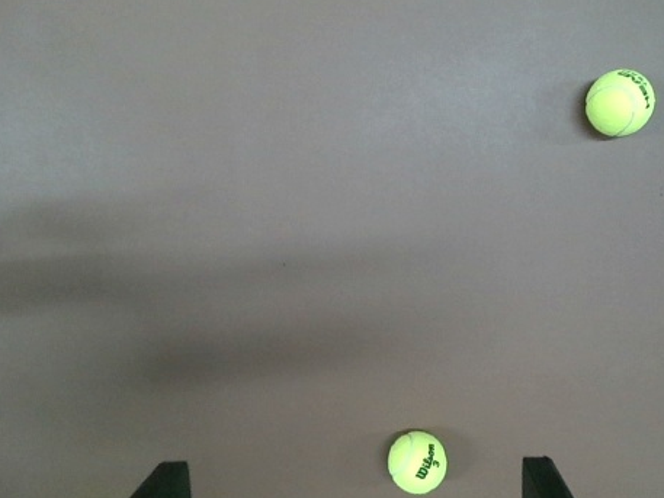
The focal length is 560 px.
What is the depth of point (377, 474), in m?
0.69
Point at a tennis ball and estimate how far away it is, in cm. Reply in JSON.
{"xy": [621, 96], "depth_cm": 55.5}
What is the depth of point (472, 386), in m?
0.67
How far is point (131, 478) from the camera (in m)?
0.70
